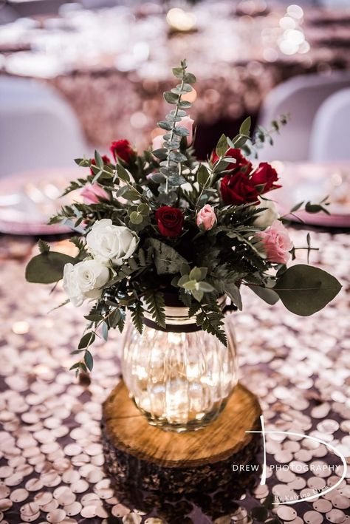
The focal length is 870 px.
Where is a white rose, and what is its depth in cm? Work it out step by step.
Pixel: (111, 242)
Opposite edges: (87, 234), (134, 249)
Size in pixels = sqrt((134 - 87)^2 + (249 - 234)^2) = 49 px
Physical size: about 5.0 cm
Distance = focal length * physical size / size in pixels = 870 * 5.0 / 49 = 88.8 cm
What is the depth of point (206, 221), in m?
0.878
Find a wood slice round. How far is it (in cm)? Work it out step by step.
Pixel: (177, 450)
Opposite edges: (103, 448), (258, 441)
Size in pixels = sqrt((258 - 103)^2 + (448 - 441)^2) = 155 px
Physical size: about 17.7 cm
Distance = focal length * physical size / size in pixels = 870 * 17.7 / 155 = 99.3 cm
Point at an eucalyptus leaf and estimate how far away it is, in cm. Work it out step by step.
Pixel: (306, 289)
Opposite edges: (273, 290), (340, 288)
Size in pixels = sqrt((340 - 273)^2 + (290 - 288)^2) = 67 px
Physical size: about 7.3 cm
Distance = focal length * physical size / size in pixels = 870 * 7.3 / 67 = 94.8 cm
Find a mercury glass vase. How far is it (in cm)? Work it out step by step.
Pixel: (179, 371)
Opposite edges: (145, 316), (213, 418)
Size in pixels = sqrt((213 - 145)^2 + (418 - 316)^2) = 123 px
Physical size: about 13.9 cm
Distance = focal length * physical size / size in pixels = 870 * 13.9 / 123 = 98.3 cm
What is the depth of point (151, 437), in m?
1.003
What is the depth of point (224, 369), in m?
0.995
